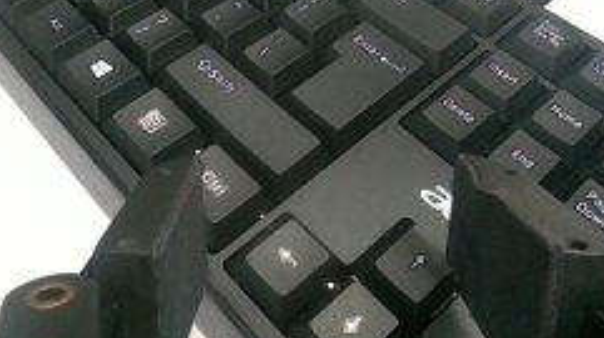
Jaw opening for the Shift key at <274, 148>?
1.6 cm, roughly.

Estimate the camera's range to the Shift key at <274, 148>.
About 12.9 cm.

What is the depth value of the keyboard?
15.1 cm from the camera.

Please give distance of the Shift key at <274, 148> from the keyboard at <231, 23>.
About 4.4 cm, straight-line.

